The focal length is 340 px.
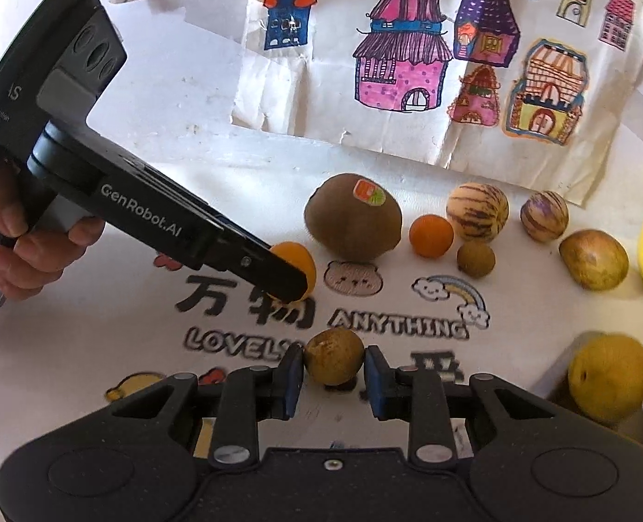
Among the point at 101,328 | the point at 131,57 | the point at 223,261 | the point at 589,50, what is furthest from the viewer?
the point at 131,57

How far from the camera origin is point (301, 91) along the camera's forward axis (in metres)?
0.27

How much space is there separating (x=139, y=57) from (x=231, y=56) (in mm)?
98

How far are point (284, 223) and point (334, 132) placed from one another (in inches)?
3.65

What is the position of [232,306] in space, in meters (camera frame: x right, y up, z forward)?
(-0.053, -0.027, 0.202)

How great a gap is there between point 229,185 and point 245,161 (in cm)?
4.3

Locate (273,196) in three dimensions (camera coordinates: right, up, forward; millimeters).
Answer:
(-41, 55, 292)

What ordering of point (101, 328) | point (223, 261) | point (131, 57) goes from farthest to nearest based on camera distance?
1. point (131, 57)
2. point (101, 328)
3. point (223, 261)

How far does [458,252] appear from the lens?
9.53 inches

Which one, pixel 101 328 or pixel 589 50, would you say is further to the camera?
pixel 589 50

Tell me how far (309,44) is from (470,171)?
0.18 meters

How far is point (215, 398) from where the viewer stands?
8.7 cm

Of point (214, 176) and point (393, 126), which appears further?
point (214, 176)

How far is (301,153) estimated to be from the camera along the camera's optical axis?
0.32 meters

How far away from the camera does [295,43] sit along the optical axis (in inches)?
9.73

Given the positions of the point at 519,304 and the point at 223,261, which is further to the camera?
the point at 519,304

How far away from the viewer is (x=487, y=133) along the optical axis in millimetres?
271

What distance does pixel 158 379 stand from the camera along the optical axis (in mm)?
159

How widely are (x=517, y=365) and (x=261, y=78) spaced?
0.29 meters

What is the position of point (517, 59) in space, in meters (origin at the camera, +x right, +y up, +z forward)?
(0.166, 0.176, 0.224)

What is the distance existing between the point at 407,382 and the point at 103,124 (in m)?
0.39

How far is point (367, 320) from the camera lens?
0.666ft

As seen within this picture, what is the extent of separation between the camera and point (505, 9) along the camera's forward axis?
0.20 m
